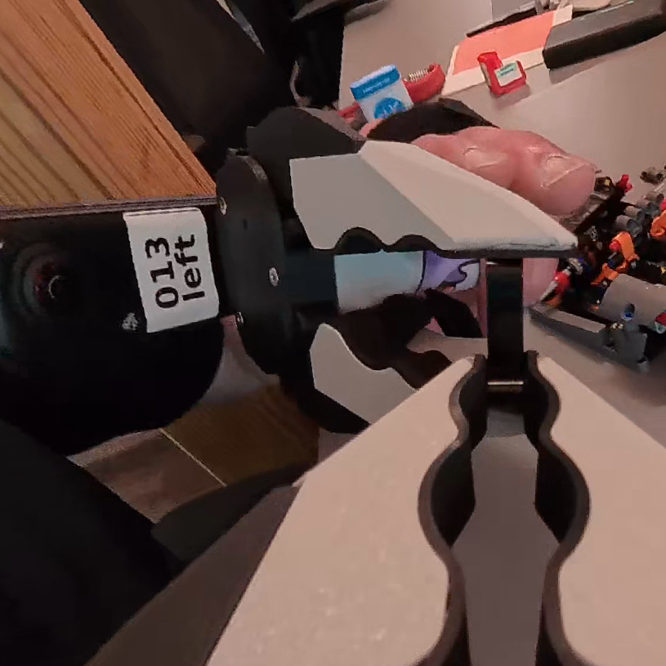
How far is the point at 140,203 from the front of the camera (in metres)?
0.25

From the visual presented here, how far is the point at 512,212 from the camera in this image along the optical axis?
0.14m

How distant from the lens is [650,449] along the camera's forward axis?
9.1 centimetres

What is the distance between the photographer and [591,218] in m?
0.39

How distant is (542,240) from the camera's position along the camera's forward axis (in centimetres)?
13.1

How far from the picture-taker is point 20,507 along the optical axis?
1.178 feet

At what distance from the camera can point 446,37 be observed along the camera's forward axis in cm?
95.9

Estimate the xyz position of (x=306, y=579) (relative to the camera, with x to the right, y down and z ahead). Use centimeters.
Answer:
(-0.2, 3.0, 7.9)

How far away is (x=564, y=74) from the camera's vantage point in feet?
2.22

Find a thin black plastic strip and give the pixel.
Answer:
[502, 316]
